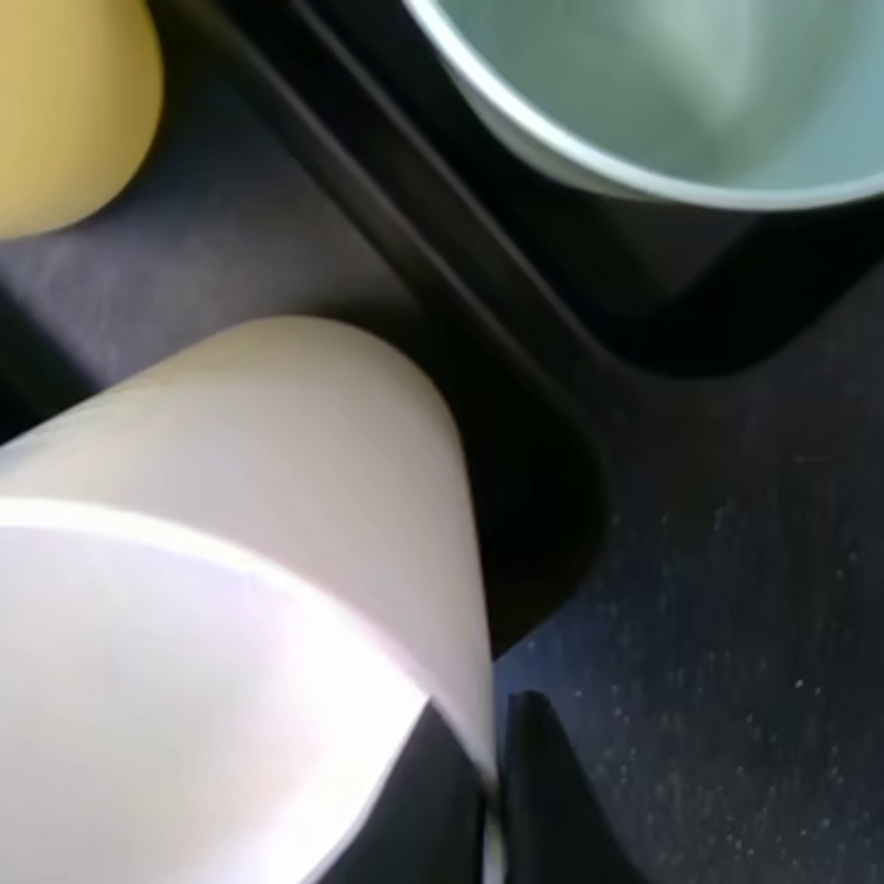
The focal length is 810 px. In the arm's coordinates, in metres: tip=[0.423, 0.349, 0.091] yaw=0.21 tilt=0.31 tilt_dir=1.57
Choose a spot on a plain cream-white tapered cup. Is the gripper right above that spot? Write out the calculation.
Plain cream-white tapered cup: at (84, 678)
Spot straight below the gripper: (489, 734)
Gap right in the picture ≈ -0.054 m
Gap up in the picture ≈ 0.001 m
Picture right, in the arm's axes = (cos(yaw), sin(yaw)) = (cos(0.21), sin(0.21)) = (0.978, 0.208)
Picture up, in the arm's axes = (-sin(yaw), cos(yaw)) = (-0.208, 0.978)
Move = gap right × picture right + gap up × picture up = -0.054 × (0.978, 0.208) + 0.001 × (-0.208, 0.978) = (-0.053, -0.010) m
Goal = tip + move = (0.423, 0.349) + (-0.053, -0.010) = (0.370, 0.339) m
Length of the move = √((-0.053)² + (-0.010)²) = 0.054 m
Lined up (within 0.02 m)? 0.054 ≥ 0.02, so no
